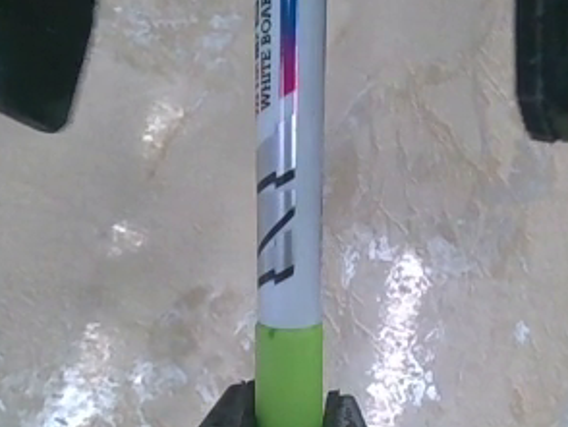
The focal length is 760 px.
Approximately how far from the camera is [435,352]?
304 mm

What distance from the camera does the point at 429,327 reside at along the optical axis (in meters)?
0.307

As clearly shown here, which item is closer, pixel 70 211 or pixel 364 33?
pixel 70 211

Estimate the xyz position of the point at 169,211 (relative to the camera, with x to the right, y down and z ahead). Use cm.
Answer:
(-4.5, 0.0, 30.6)

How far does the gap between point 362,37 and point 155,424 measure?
18.8 centimetres

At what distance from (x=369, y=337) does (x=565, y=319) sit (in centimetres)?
8.8

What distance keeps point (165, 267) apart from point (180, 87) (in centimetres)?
7.7

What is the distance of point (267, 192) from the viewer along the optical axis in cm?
11.5

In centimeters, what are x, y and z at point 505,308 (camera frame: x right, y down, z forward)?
(9.4, 4.0, 31.4)

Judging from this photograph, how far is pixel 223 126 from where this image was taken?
320mm

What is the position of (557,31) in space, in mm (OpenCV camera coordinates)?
(23, -15, 64)

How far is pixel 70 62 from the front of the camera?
10.2 cm

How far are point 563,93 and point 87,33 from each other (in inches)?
2.54

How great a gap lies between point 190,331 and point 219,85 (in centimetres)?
10.5

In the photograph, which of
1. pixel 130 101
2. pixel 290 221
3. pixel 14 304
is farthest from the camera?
pixel 130 101

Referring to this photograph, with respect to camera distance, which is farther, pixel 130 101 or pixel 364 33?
pixel 364 33

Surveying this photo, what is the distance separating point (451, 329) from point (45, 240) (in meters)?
0.165

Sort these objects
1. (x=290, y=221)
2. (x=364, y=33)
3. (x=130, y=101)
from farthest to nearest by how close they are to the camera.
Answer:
(x=364, y=33) → (x=130, y=101) → (x=290, y=221)

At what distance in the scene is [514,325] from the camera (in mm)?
312

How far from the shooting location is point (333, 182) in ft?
1.050

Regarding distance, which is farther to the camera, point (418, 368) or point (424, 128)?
point (424, 128)

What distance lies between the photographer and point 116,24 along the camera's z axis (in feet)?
1.074

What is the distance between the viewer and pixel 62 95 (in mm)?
102
